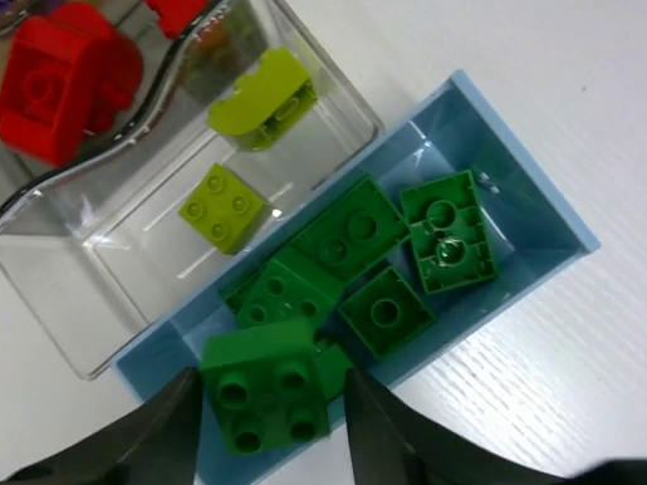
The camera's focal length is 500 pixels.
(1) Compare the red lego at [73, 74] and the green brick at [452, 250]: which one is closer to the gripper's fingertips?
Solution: green brick
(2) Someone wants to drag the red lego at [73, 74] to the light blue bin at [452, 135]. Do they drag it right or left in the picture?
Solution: right
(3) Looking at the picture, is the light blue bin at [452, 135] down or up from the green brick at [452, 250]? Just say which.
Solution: up
